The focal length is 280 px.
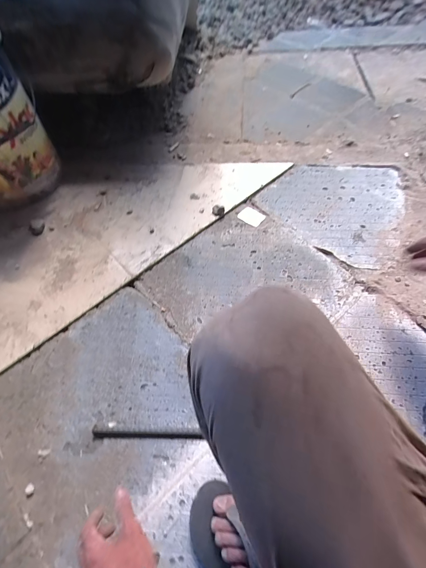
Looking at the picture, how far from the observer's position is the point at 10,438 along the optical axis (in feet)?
1.75

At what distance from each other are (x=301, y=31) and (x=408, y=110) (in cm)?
84.8

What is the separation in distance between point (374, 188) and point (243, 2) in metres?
1.52

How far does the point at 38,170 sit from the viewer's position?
793mm

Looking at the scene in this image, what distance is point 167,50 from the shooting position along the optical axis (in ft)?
2.46

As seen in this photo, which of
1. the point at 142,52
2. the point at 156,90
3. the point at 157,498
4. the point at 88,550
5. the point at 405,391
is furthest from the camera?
the point at 156,90

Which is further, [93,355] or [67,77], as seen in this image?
[67,77]

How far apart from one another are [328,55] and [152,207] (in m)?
1.17

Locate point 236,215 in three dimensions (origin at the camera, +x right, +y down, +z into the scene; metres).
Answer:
(0.067, -0.192, 0.791)

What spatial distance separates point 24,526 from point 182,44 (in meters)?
1.79

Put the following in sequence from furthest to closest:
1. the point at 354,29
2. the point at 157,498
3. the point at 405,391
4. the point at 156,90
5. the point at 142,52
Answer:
1. the point at 354,29
2. the point at 156,90
3. the point at 142,52
4. the point at 405,391
5. the point at 157,498

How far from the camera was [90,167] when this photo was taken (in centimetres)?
90.2

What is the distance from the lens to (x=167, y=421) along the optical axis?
530 mm

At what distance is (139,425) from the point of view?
53.2cm

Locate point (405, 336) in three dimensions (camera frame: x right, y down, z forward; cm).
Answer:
(40.0, 10.9, 58.8)

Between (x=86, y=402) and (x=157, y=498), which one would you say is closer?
(x=157, y=498)

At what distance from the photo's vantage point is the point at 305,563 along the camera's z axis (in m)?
0.18

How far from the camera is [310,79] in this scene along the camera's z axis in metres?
1.18

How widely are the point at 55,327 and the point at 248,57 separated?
1.54m

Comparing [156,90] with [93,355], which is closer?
[93,355]

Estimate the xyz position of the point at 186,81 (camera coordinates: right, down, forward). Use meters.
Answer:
(-0.113, -0.878, 1.230)

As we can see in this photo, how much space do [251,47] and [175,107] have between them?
2.249 ft

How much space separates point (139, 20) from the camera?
0.68 metres
